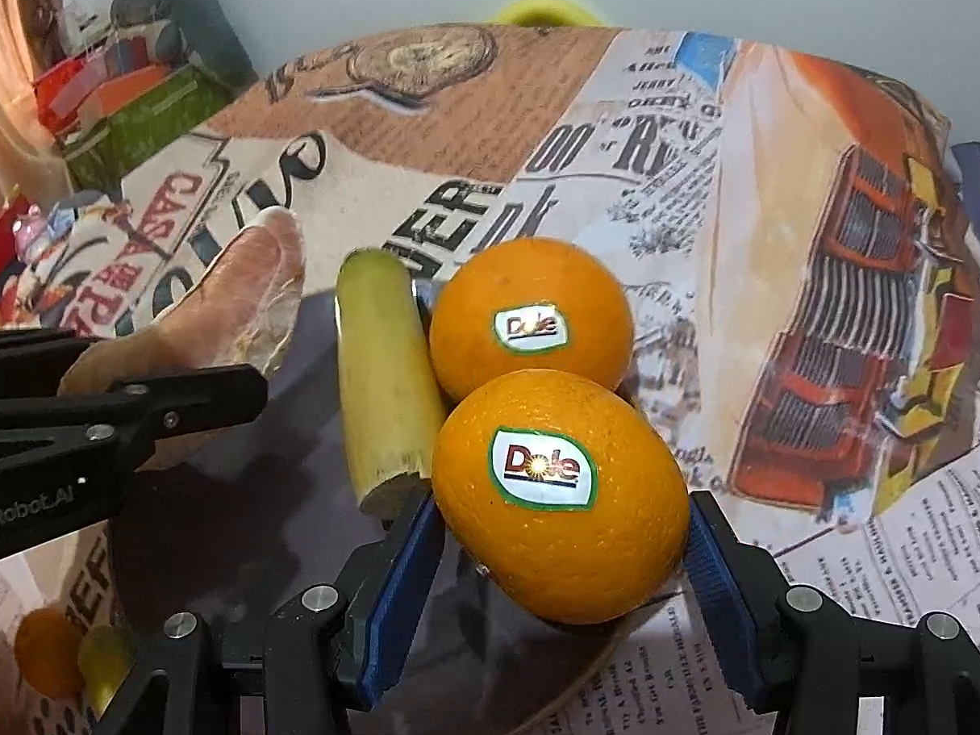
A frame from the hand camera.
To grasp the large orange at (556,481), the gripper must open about 0.05 meters.
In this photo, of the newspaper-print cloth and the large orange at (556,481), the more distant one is the newspaper-print cloth.
